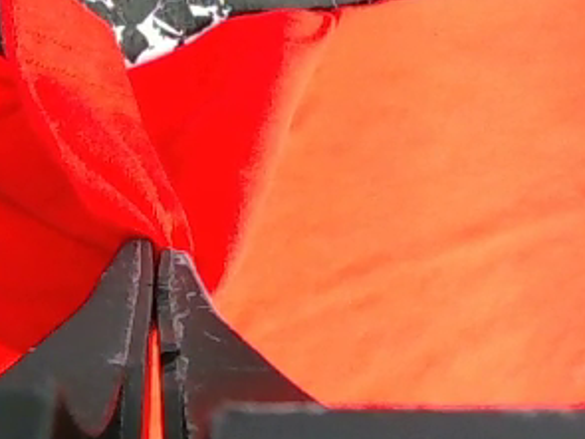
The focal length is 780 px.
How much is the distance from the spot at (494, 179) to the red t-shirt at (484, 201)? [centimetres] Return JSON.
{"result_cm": 1}
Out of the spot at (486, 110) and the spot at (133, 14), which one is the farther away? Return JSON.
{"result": "spot at (486, 110)"}
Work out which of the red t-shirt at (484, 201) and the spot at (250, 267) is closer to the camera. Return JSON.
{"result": "spot at (250, 267)"}
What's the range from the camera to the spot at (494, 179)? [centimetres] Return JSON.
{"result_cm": 37}
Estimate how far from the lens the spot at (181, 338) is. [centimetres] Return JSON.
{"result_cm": 10}
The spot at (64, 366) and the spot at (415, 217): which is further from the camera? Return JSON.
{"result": "spot at (415, 217)"}
